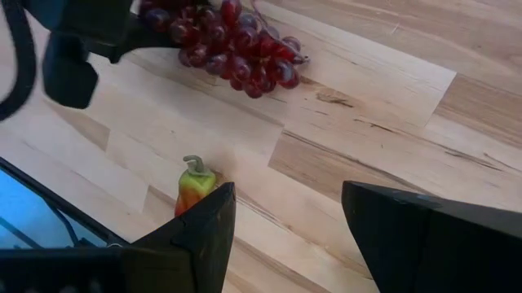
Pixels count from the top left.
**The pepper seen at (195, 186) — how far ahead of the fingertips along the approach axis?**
0.115 meters

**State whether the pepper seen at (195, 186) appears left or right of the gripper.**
left

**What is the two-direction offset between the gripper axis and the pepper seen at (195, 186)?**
left: 0.076 meters / down: 0.062 meters

